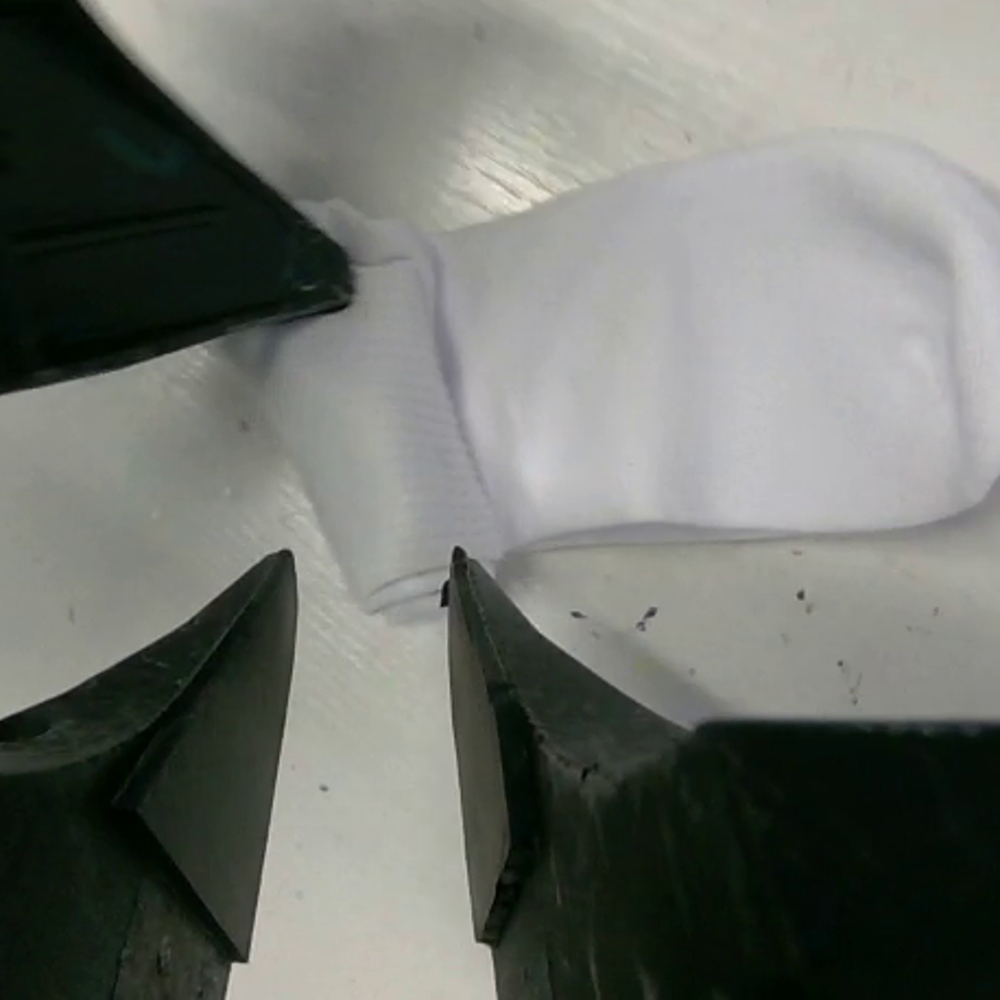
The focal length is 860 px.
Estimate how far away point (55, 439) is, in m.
0.261
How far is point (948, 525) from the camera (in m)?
0.177
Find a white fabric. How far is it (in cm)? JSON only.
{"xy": [771, 339], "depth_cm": 18.8}
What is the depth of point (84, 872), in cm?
5.8
